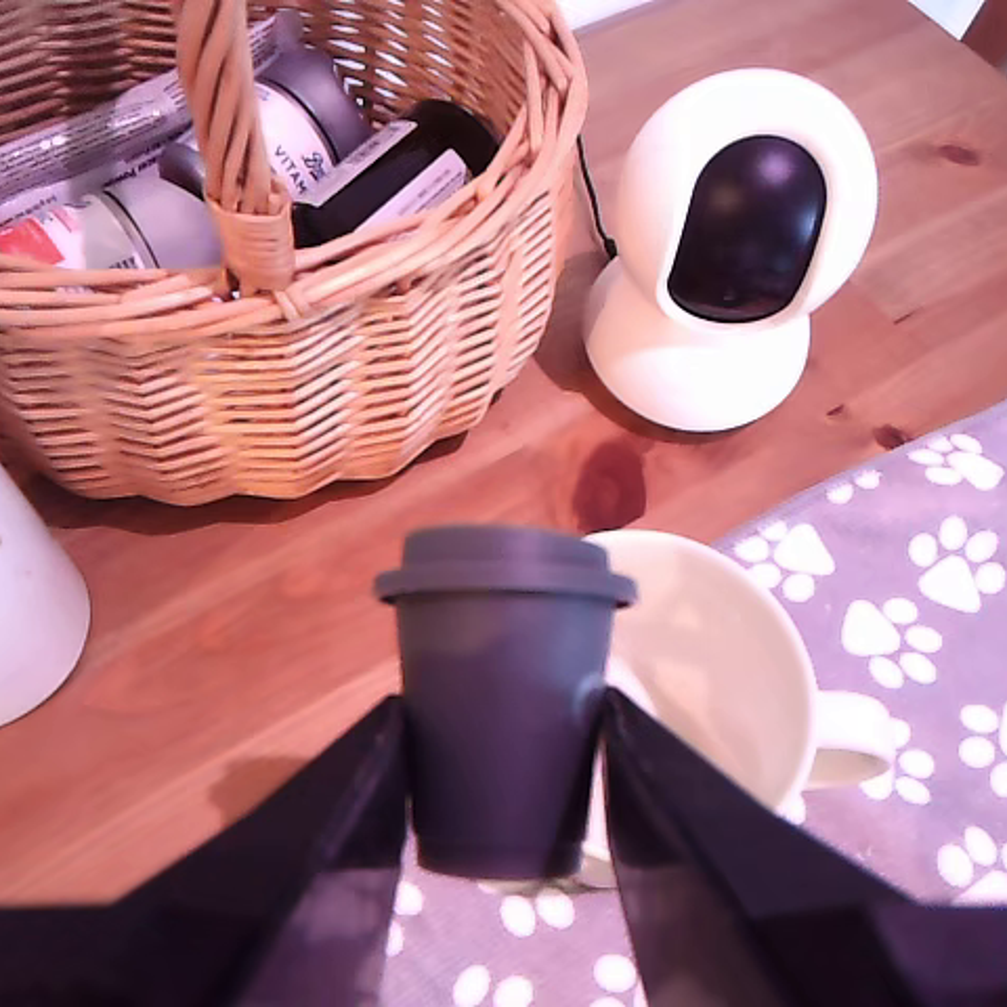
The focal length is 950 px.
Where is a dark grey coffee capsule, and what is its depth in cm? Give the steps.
Position in the image: (502, 680)
Edges: (449, 873), (518, 527)
Size in pixels = √((518 - 449)² + (873 - 527)²) = 353 px
Physical size ≈ 4.2 cm
Distance = focal length × physical size / size in pixels = 950 × 4.2 / 353 = 11.3 cm
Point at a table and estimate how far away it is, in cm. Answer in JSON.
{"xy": [311, 609], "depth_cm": 32.0}
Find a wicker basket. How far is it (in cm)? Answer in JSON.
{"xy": [311, 357], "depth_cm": 25.5}
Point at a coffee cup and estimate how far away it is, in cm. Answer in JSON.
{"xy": [739, 653], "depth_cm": 24.6}
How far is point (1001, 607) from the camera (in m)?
0.324
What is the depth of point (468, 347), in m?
0.290
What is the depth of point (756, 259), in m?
0.292
